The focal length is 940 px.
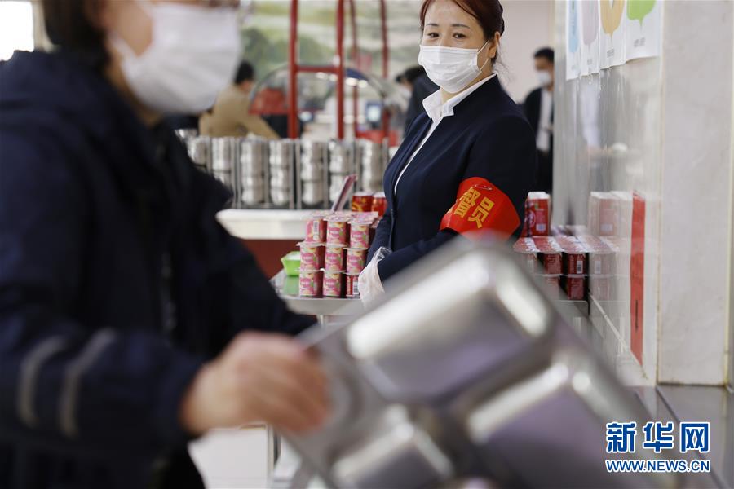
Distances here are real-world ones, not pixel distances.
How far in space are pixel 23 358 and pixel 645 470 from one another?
2.03 feet

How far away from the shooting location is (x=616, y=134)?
284 centimetres

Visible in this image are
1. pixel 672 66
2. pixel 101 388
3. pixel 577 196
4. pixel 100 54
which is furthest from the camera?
pixel 577 196

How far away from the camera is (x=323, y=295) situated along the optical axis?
10.1 ft

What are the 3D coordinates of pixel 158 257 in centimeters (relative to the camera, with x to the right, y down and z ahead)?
(-24, 2, 109)

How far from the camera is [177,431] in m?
0.84

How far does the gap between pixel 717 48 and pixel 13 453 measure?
1784mm

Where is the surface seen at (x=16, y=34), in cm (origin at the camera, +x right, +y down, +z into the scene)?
(-542, -325, 1454)

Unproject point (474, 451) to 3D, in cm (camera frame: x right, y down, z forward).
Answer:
(10, 20, 89)

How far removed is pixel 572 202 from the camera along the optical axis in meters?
4.25

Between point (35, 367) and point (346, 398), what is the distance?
28cm

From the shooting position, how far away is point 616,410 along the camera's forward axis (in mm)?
892

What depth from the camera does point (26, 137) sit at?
93cm

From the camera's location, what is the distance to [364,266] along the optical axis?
3.06m

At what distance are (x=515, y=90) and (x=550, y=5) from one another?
142cm

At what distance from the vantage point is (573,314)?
9.87ft

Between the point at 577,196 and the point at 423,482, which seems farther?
the point at 577,196

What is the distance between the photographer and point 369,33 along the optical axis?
15891mm

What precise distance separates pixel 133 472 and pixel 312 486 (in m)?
0.24

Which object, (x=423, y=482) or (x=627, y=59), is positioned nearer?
(x=423, y=482)

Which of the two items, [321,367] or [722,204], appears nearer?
[321,367]

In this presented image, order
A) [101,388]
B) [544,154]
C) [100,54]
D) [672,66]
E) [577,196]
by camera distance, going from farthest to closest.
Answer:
[544,154] > [577,196] > [672,66] > [100,54] > [101,388]

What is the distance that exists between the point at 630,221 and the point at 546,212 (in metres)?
0.87
